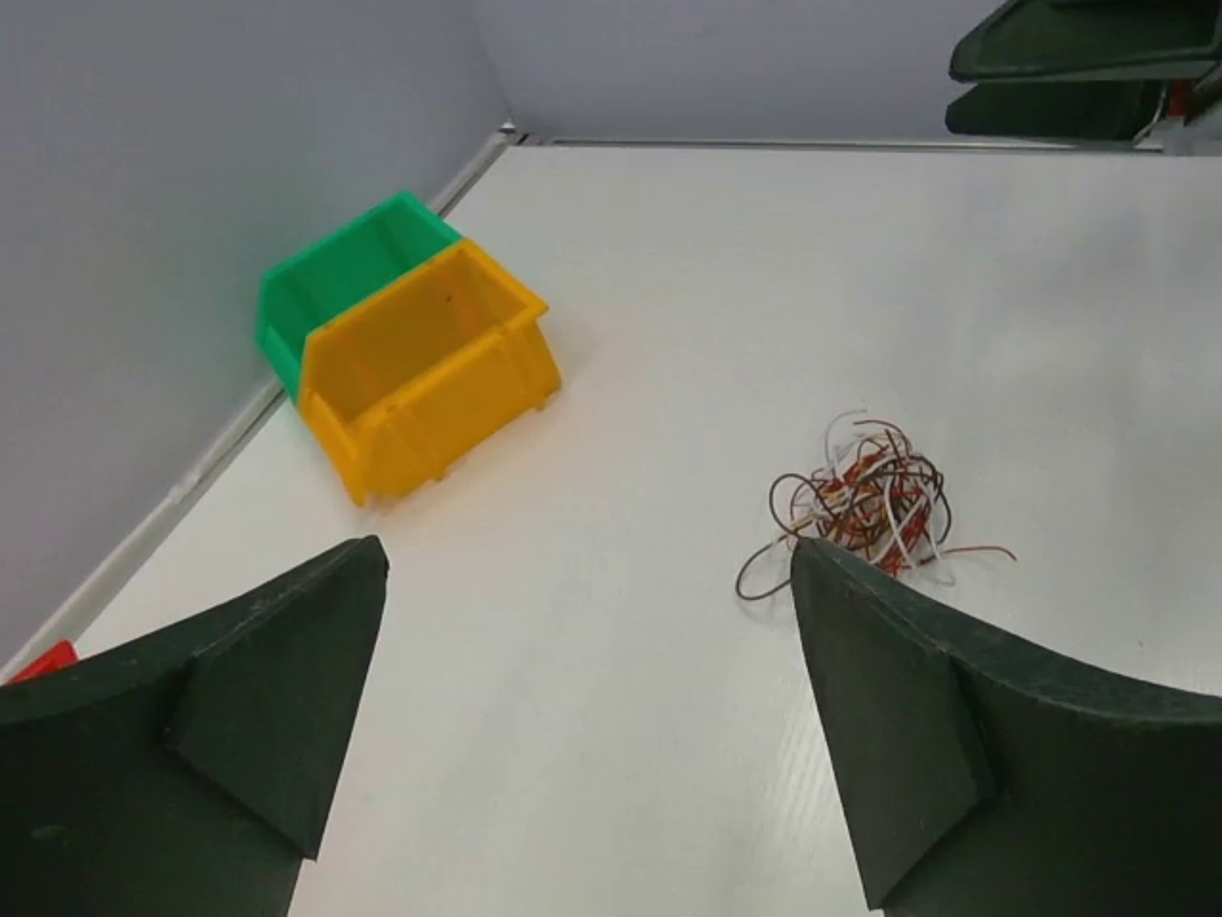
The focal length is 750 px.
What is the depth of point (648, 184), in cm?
70.2
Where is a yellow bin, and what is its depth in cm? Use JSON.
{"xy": [430, 402], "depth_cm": 48.6}
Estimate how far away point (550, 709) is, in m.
0.402
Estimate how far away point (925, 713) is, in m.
0.089
